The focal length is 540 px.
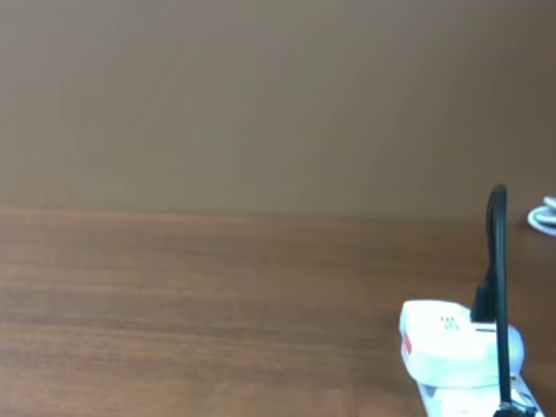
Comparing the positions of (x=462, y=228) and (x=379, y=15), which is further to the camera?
(x=462, y=228)

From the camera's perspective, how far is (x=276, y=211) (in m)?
0.65

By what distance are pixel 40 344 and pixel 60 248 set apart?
16.5 centimetres

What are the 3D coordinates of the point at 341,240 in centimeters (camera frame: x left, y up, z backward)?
(-6.6, -3.5, -59.3)

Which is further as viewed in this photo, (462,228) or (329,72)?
(462,228)

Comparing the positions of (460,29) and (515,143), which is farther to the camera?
(515,143)

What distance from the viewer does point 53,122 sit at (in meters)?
0.59

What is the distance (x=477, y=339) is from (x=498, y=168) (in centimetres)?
34.2

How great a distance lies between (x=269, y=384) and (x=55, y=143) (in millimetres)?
392

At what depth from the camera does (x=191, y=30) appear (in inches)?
22.05

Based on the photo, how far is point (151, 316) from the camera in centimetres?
44.0

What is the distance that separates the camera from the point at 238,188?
63.1 cm

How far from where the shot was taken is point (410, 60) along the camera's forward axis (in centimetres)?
58.2

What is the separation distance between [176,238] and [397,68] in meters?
0.29

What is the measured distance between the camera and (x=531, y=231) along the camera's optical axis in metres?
0.64

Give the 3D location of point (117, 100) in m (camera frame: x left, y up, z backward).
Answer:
(0.178, 0.119, -0.585)

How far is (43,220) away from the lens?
602 mm

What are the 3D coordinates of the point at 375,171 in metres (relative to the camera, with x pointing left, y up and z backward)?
(-0.109, 0.041, -0.630)

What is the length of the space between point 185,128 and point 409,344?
35.7 centimetres

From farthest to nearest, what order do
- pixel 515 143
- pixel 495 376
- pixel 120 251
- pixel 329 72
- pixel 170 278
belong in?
pixel 515 143 → pixel 329 72 → pixel 120 251 → pixel 170 278 → pixel 495 376

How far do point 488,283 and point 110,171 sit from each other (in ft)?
1.42

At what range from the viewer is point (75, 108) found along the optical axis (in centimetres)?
58.7

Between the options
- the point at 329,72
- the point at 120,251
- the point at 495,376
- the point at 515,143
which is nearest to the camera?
the point at 495,376
